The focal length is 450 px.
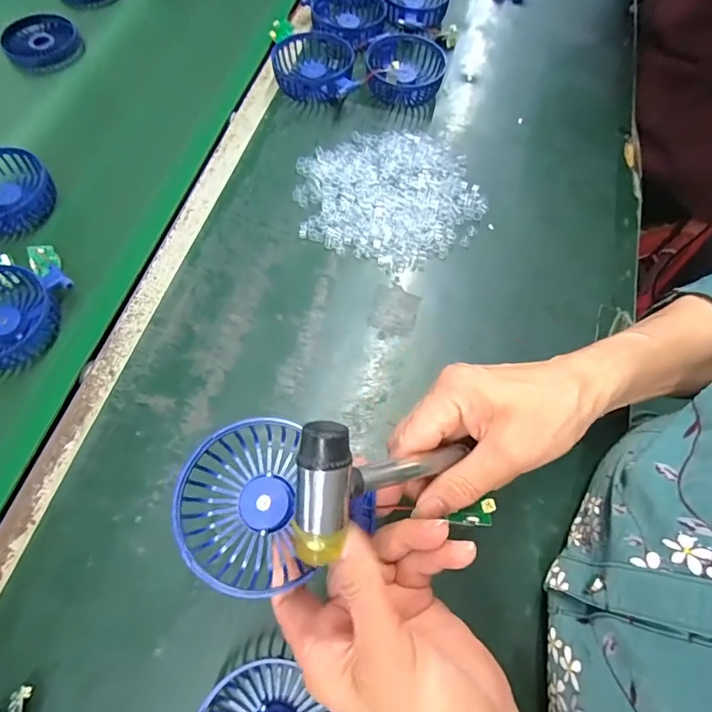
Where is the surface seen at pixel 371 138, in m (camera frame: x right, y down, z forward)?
(0.016, -0.231, 0.476)

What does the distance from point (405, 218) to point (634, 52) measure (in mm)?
396

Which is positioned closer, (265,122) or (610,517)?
(610,517)

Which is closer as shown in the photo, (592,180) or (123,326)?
(123,326)

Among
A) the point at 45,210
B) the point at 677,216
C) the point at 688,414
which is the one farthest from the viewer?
the point at 677,216

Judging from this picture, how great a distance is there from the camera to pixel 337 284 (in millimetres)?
410

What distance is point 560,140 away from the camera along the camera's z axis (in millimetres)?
491

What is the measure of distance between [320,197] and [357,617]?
370 mm

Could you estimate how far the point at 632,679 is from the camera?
21.8 cm

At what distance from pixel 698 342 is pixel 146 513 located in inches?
15.14

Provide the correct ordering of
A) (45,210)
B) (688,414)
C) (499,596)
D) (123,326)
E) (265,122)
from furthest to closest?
(265,122) > (45,210) > (123,326) > (499,596) > (688,414)

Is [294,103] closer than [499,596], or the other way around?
[499,596]

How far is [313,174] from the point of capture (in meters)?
0.453

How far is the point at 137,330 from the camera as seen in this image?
1.272 ft

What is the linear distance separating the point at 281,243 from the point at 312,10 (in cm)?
31.6

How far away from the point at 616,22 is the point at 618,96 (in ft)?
0.574

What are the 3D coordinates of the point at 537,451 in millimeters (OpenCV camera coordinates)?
(91, 48, 224)

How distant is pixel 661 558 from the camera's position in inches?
8.98

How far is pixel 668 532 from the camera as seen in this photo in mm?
229

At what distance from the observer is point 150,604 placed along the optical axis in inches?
11.89

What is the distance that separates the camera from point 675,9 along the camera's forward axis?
0.639 meters

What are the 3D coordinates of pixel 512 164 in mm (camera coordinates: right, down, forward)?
(166, -204, 475)

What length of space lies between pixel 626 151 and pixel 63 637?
66.4cm
